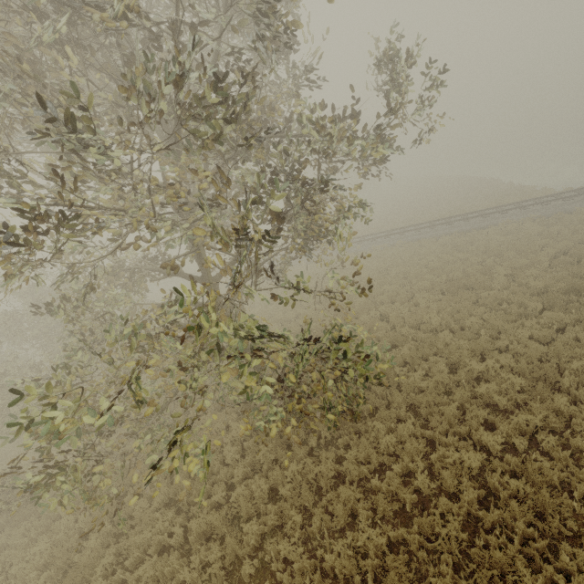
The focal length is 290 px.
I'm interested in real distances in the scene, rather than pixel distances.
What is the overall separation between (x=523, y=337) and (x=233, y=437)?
10.7 m

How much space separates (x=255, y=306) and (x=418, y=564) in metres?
16.9

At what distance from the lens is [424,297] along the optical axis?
15094 mm

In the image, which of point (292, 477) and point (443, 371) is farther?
point (443, 371)

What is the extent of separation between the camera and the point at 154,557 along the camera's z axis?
23.1ft

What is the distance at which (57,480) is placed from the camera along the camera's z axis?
19.7 feet

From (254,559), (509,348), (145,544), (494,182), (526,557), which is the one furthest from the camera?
(494,182)

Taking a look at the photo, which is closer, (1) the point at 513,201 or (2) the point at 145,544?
(2) the point at 145,544

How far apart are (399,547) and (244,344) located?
553 cm

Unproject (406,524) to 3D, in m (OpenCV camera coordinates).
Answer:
(2.56, 5.18, 6.52)

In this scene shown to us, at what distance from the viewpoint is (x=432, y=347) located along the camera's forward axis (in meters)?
10.9

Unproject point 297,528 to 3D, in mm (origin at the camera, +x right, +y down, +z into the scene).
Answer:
(140, 5575, 6875)

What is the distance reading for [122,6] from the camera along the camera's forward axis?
294 cm

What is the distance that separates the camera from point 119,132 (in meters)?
4.66

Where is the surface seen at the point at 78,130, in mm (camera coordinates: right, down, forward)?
(-2438, -1843, 3342)

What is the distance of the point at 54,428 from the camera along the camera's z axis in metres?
3.80

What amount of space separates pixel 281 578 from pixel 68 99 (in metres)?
9.02

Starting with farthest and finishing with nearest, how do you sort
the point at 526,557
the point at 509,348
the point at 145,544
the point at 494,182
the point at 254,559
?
the point at 494,182 → the point at 509,348 → the point at 145,544 → the point at 254,559 → the point at 526,557

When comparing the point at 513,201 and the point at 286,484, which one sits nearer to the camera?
the point at 286,484

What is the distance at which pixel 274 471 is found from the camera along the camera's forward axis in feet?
27.3

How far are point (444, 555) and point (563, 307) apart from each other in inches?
389

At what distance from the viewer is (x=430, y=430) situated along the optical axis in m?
8.26
